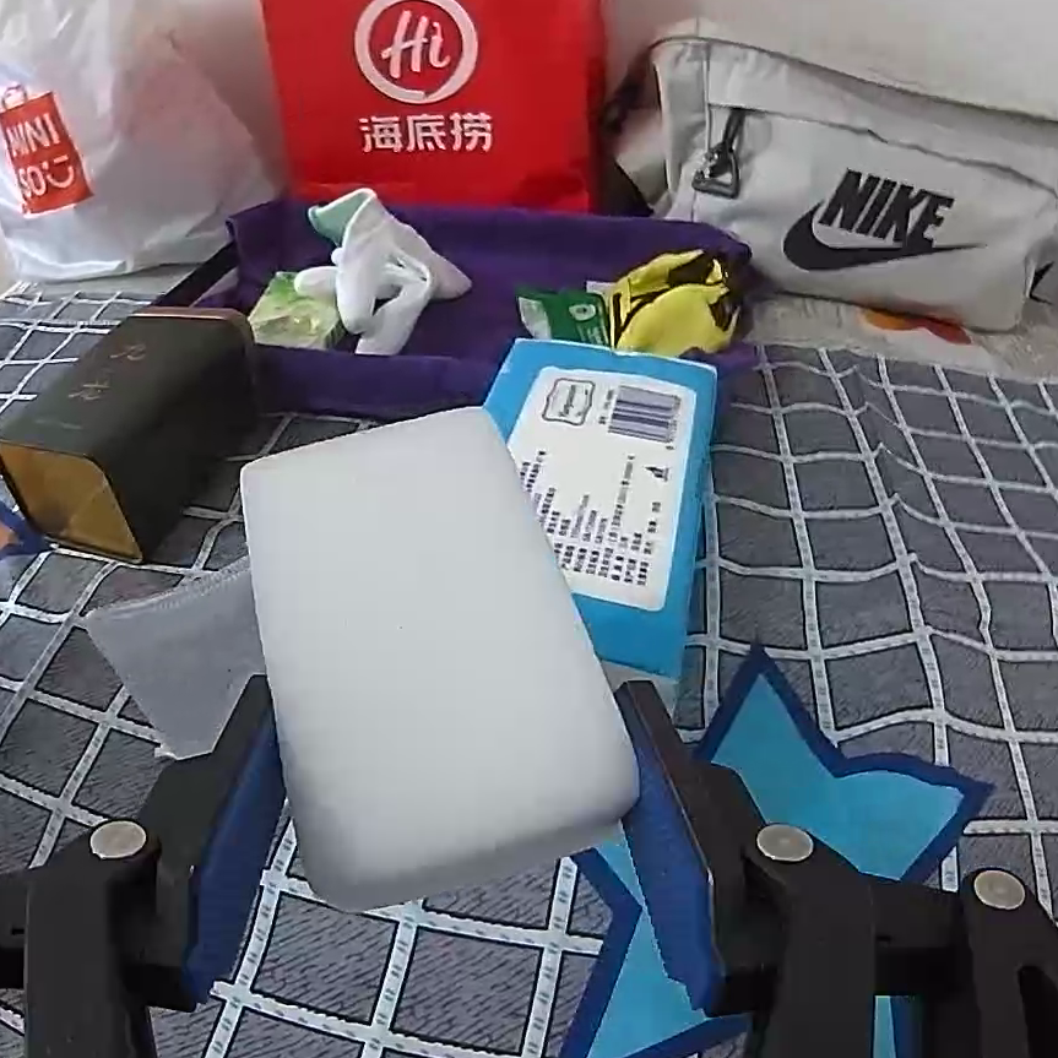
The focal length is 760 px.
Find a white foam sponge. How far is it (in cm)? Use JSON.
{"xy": [452, 744], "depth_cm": 10.6}
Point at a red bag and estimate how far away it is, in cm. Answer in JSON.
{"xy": [439, 15], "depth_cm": 42.5}
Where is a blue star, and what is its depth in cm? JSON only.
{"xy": [889, 812], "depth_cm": 20.1}
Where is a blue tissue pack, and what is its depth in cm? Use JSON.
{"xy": [603, 429], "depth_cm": 27.4}
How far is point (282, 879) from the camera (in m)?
0.210
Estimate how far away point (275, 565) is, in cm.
12.5
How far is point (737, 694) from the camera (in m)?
0.252
